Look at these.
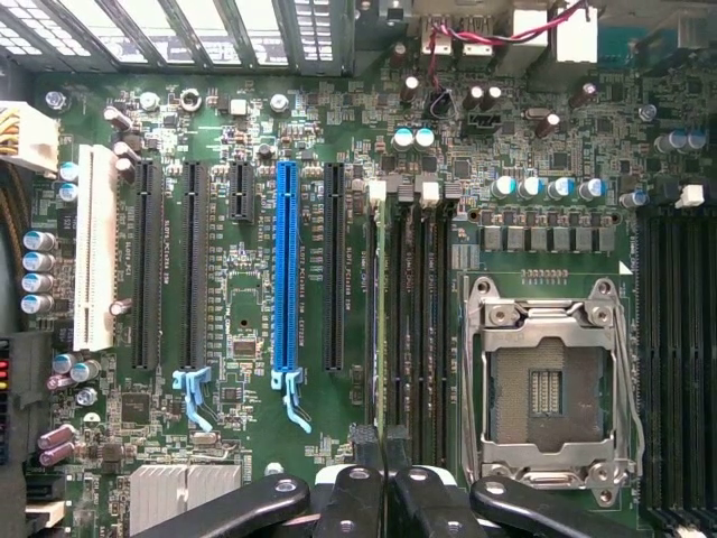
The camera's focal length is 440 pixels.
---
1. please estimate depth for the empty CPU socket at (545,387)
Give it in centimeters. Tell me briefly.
About 20.0 cm from the camera.
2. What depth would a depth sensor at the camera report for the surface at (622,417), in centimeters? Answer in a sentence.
It's 20.0 cm away.
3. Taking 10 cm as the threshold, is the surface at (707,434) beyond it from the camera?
Yes.
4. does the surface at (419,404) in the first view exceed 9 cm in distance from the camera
Yes.
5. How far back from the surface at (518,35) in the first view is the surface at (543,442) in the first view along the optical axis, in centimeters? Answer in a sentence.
That's about 3.1 cm.
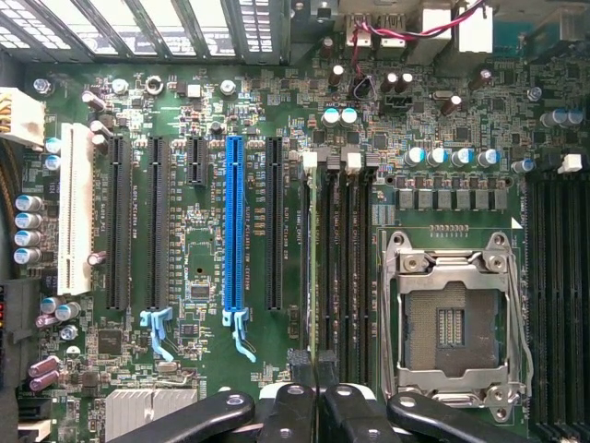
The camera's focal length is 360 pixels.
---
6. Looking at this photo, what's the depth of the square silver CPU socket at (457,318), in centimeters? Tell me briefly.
Around 19.8 cm.
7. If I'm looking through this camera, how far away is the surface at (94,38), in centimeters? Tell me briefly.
Approximately 18.1 cm.
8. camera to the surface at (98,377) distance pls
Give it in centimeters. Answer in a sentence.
It's 19.4 cm away.
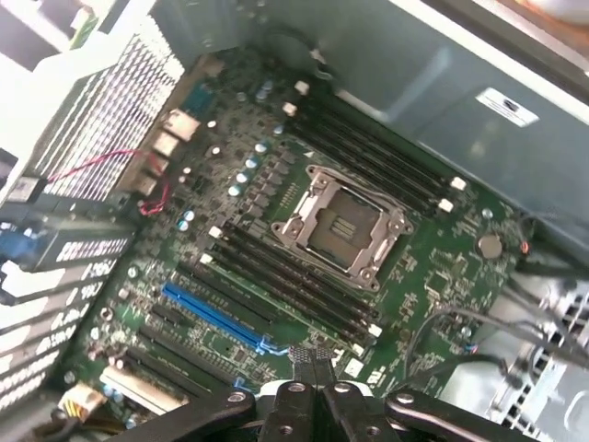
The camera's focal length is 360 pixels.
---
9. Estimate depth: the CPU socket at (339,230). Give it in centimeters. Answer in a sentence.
Its depth is about 30.7 cm.
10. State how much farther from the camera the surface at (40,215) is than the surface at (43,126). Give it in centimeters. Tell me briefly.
4.2 cm behind.
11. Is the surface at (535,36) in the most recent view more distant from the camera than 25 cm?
No.
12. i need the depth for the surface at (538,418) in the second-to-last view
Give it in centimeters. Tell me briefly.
Depth: 19.7 cm.
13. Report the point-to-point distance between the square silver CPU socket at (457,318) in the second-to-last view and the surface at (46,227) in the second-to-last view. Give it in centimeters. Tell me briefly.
About 23.0 cm apart.
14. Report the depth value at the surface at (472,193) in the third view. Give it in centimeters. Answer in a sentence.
Its depth is about 31.2 cm.
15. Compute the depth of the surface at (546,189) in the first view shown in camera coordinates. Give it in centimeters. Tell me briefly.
Roughly 20.5 cm.
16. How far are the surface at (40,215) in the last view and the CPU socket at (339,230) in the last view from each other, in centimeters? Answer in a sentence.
My estimate is 20.9 cm.
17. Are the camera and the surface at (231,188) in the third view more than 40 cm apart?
No.
